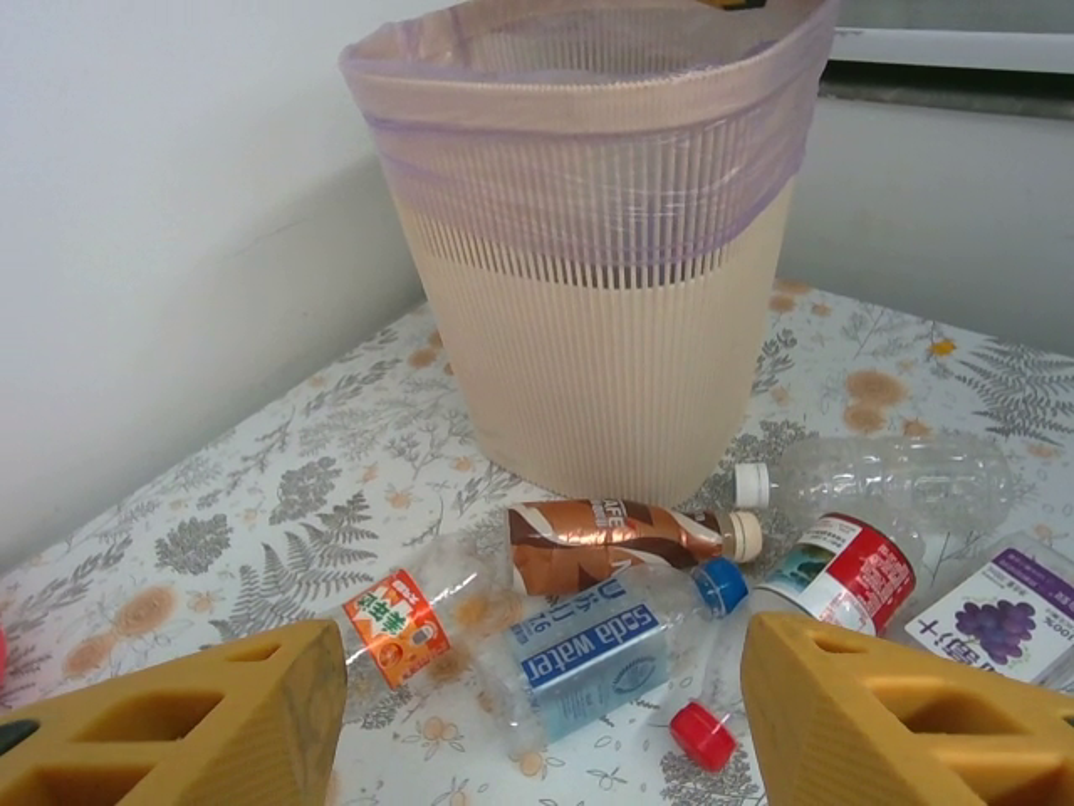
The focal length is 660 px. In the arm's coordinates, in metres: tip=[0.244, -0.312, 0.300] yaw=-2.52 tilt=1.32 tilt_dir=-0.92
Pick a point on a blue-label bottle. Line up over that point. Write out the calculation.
Blue-label bottle: pixel (588, 648)
Going straight down, the gripper lands: below the image
Offset right in the image ≈ -0.005 m
Offset up in the image ≈ 0.134 m
Image right, in the arm's axes = (cos(yaw), sin(yaw)) = (cos(-2.52), sin(-2.52)) = (-0.813, -0.582)
Image up, in the arm's axes = (-sin(yaw), cos(yaw)) = (0.582, -0.813)
Move = offset right · image right + offset up · image up = -0.005 · (-0.813, -0.582) + 0.134 · (0.582, -0.813) = (0.082, -0.106) m
Target = tip + move = (0.244, -0.312) + (0.082, -0.106) = (0.326, -0.418) m
Length of the move = √(0.082² + (-0.106)²) = 0.134 m
Lined up before moving (within 0.02 m)? 0.134 ≥ 0.02, so no
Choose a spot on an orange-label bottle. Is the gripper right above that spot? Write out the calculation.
Orange-label bottle: pixel (401, 627)
Going straight down, the gripper lands: below the image
Offset right in the image ≈ -0.109 m
Offset up in the image ≈ 0.155 m
Image right, in the arm's axes = (cos(yaw), sin(yaw)) = (cos(-2.52), sin(-2.52)) = (-0.813, -0.582)
Image up, in the arm's axes = (-sin(yaw), cos(yaw)) = (0.582, -0.813)
Move = offset right · image right + offset up · image up = -0.109 · (-0.813, -0.582) + 0.155 · (0.582, -0.813) = (0.179, -0.063) m
Target = tip + move = (0.244, -0.312) + (0.179, -0.063) = (0.423, -0.375) m
Length of the move = √(0.179² + (-0.063)²) = 0.190 m
Lined up (within 0.02 m)? 0.190 ≥ 0.02, so no
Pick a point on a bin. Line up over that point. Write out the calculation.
Bin: pixel (604, 334)
Going straight down, the gripper lands: below the image
Offset right in the image ≈ 0.022 m
Offset up in the image ≈ 0.254 m
Image right, in the arm's axes = (cos(yaw), sin(yaw)) = (cos(-2.52), sin(-2.52)) = (-0.813, -0.582)
Image up, in the arm's axes = (-sin(yaw), cos(yaw)) = (0.582, -0.813)
Move = offset right · image right + offset up · image up = 0.022 · (-0.813, -0.582) + 0.254 · (0.582, -0.813) = (0.130, -0.219) m
Target = tip + move = (0.244, -0.312) + (0.130, -0.219) = (0.374, -0.531) m
Length of the move = √(0.130² + (-0.219)²) = 0.255 m
Lined up before moving (within 0.02 m)? 0.255 ≥ 0.02, so no
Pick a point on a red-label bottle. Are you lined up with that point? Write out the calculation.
Red-label bottle: pixel (848, 571)
Going straight down, the gripper lands: below the image
Offset right in the image ≈ 0.136 m
Offset up in the image ≈ 0.162 m
Image right, in the arm's axes = (cos(yaw), sin(yaw)) = (cos(-2.52), sin(-2.52)) = (-0.813, -0.582)
Image up, in the arm's axes = (-sin(yaw), cos(yaw)) = (0.582, -0.813)
Move = offset right · image right + offset up · image up = 0.136 · (-0.813, -0.582) + 0.162 · (0.582, -0.813) = (-0.016, -0.211) m
Target = tip + move = (0.244, -0.312) + (-0.016, -0.211) = (0.228, -0.523) m
Length of the move = √((-0.016)² + (-0.211)²) = 0.212 m
Lined up (within 0.02 m)? 0.212 ≥ 0.02, so no
